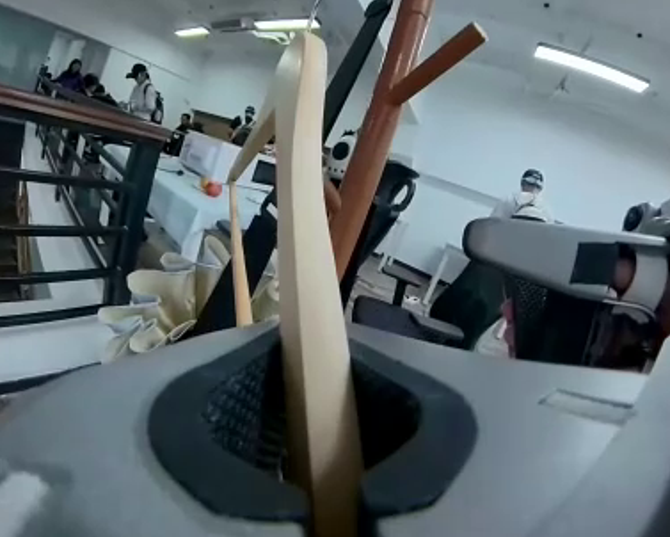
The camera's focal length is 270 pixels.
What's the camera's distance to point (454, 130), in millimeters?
3336 millimeters.
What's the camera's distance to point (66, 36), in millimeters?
2153 millimeters.
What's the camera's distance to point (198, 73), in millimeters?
4563 millimeters.
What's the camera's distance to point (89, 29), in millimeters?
2277 millimeters.
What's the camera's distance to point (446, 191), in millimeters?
3596 millimeters.
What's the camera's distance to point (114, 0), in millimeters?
2262 millimeters.
